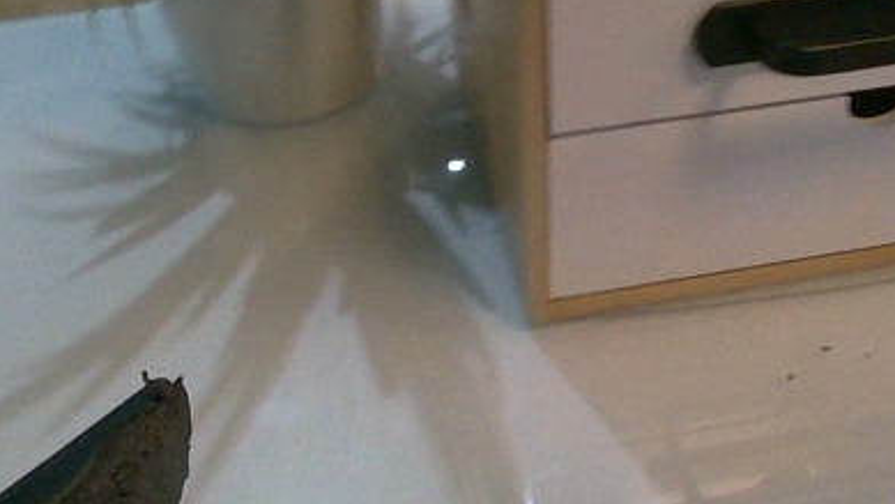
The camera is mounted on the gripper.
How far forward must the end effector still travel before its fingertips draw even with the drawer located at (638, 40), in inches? 11.4 in.
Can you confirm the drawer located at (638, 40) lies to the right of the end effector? Yes.
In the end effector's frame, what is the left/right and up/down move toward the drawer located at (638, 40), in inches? Right 2.3 in; down 2.1 in.
